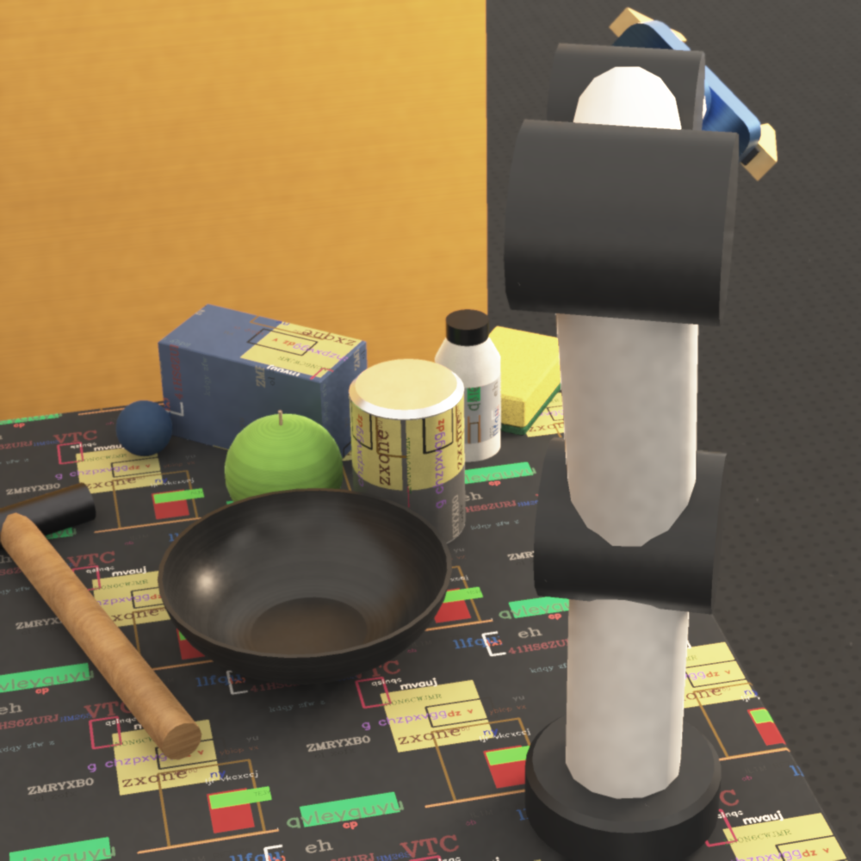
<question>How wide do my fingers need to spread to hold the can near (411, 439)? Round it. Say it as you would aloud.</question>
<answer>Seven centimetres</answer>
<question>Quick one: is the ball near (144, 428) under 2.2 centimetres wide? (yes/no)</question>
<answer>No</answer>
